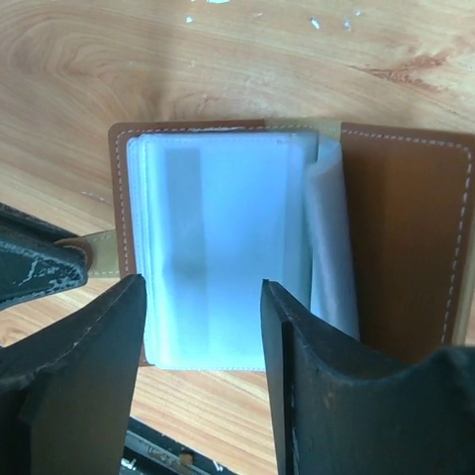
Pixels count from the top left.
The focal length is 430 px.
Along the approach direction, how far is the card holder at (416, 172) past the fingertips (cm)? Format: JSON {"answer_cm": 1.7}
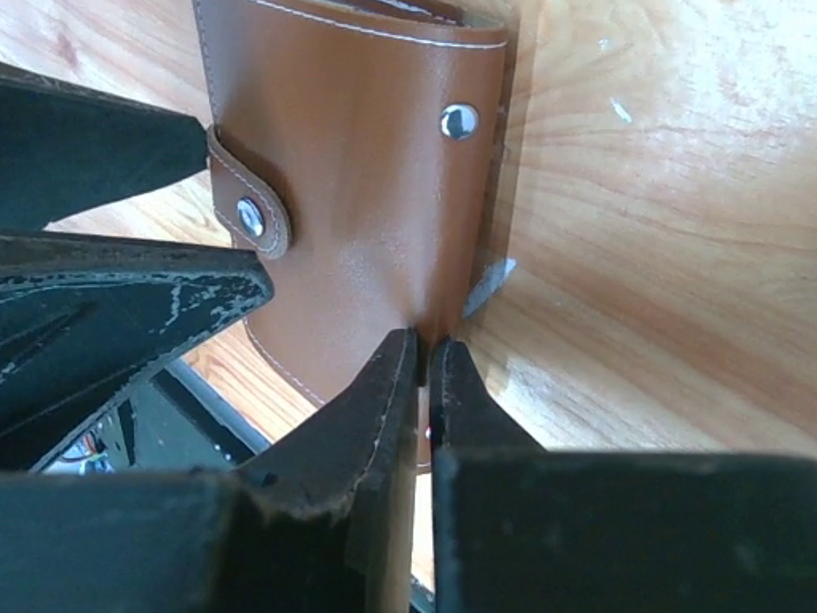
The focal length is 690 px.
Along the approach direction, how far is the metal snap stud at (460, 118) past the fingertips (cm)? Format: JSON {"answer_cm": 1.5}
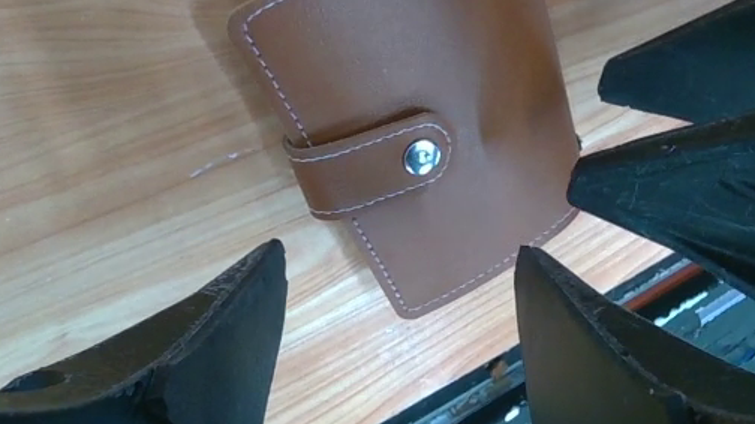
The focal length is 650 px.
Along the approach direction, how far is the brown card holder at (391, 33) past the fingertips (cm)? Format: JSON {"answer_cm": 4.3}
